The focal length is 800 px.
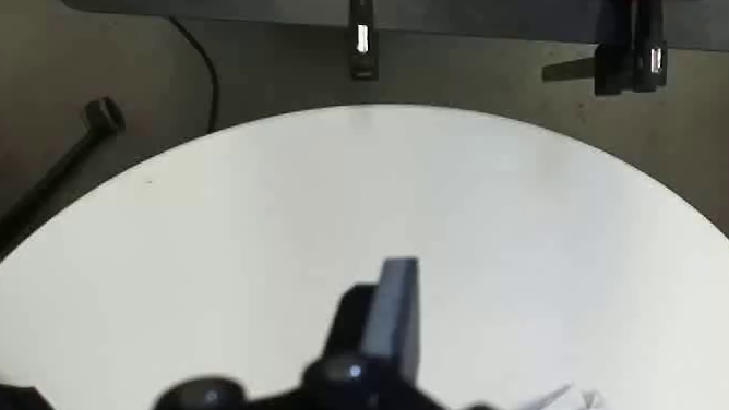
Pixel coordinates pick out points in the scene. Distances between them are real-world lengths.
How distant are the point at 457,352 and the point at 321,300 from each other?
131 mm

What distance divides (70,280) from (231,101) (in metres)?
0.87

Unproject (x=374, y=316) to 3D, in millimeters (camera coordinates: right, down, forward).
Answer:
(2, 19, 134)

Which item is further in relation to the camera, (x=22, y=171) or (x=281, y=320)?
(x=22, y=171)

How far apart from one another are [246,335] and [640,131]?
99.3 centimetres

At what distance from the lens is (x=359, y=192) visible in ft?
2.35

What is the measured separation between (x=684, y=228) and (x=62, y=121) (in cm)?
125.7

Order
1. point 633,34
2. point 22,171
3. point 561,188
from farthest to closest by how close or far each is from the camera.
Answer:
point 22,171 → point 561,188 → point 633,34

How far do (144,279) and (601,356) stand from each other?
41.6 centimetres

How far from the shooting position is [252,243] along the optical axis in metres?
0.73

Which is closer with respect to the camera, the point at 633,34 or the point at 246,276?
the point at 633,34

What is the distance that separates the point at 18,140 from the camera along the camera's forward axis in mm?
1618

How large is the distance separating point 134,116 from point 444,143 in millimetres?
1031

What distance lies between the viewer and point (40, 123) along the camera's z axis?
1612 millimetres

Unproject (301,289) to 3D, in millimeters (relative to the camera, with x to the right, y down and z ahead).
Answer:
(-54, 75, 730)

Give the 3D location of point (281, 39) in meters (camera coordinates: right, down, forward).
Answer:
(-0.153, -0.314, 1.559)

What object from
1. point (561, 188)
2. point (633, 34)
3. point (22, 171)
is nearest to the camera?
point (633, 34)

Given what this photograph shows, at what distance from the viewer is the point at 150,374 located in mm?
750

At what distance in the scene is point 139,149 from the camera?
1607mm

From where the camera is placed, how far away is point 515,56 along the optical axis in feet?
4.80

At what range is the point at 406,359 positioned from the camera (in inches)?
5.17

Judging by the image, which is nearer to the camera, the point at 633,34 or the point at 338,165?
the point at 633,34

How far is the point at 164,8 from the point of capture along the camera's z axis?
2.195 ft
